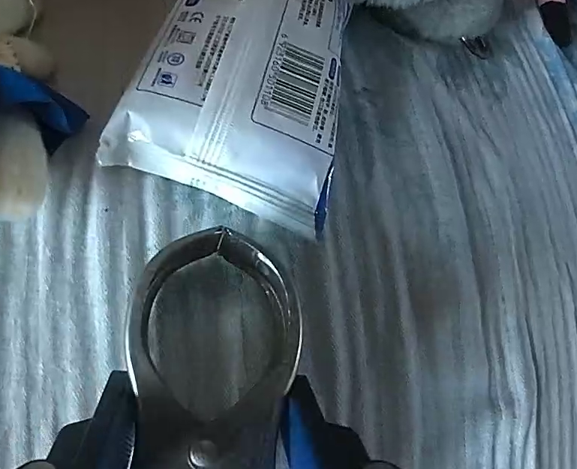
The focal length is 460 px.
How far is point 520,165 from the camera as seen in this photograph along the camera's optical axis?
0.619 feet

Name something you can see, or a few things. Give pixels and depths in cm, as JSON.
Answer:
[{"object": "white wipes packet", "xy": [242, 91], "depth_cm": 13.5}]

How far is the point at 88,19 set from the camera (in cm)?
15.2

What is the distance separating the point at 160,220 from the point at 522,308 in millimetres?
139

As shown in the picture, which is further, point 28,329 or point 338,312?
point 338,312

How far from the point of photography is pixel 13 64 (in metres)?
0.119

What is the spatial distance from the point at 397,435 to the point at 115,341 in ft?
0.300

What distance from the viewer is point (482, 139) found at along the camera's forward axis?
0.186 metres

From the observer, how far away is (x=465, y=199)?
0.561 ft

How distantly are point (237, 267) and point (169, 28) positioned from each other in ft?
0.267

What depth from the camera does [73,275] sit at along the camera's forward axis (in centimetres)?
12.2

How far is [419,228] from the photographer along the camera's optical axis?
0.525 ft

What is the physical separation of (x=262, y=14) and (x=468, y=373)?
140 millimetres

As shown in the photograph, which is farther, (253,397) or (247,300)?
(247,300)

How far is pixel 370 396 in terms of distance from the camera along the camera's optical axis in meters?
0.136

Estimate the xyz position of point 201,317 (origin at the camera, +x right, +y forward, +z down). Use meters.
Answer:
(-0.025, 0.129, 0.024)

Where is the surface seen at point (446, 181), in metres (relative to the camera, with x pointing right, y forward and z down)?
(0.062, 0.171, -0.021)

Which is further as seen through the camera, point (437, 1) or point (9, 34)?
point (437, 1)
